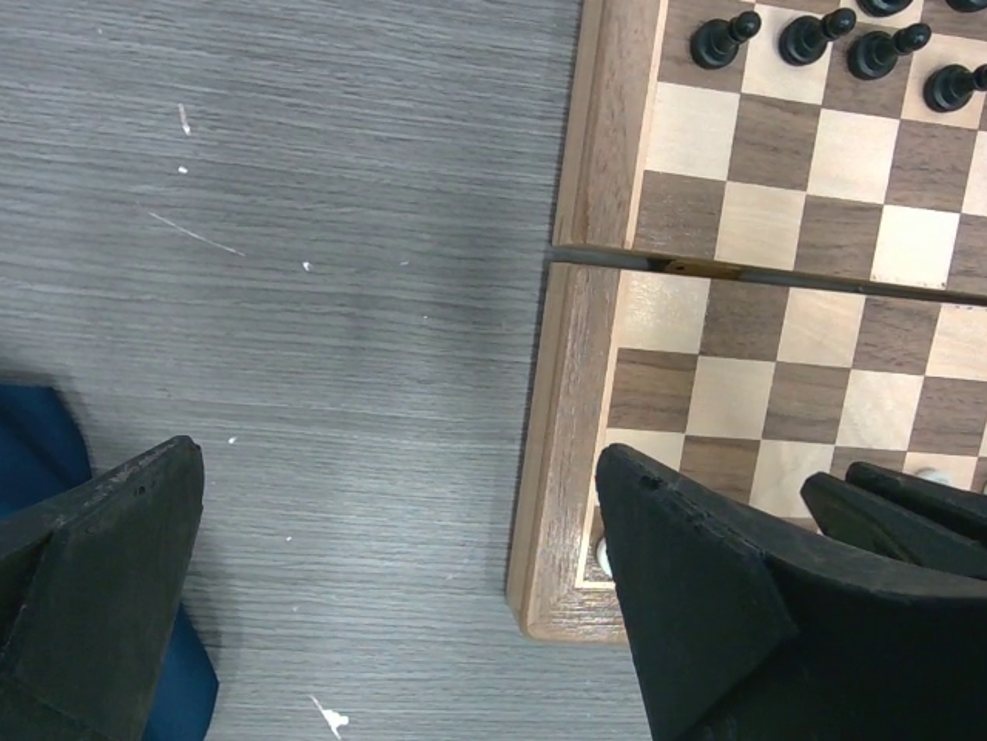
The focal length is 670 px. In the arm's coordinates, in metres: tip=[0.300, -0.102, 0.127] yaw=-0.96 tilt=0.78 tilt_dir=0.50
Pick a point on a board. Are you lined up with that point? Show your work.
Board: at (770, 165)
Going straight down, the gripper lands at: (370, 391)
Offset right in the image ≈ 0.140 m
Offset up in the image ≈ 0.083 m
Image right, in the arm's axes = (cos(yaw), sin(yaw)) = (cos(-0.96), sin(-0.96)) = (0.574, -0.819)
Image up, in the arm's axes = (-sin(yaw), cos(yaw)) = (0.819, 0.574)
Move = offset right × image right + offset up × image up = 0.140 × (0.574, -0.819) + 0.083 × (0.819, 0.574) = (0.148, -0.067) m
New position = tip + move = (0.300, -0.102) + (0.148, -0.067) = (0.448, -0.169) m
Length of the move = √(0.148² + (-0.067)²) = 0.162 m
Lined up (within 0.02 m)? 0.162 ≥ 0.02, so no
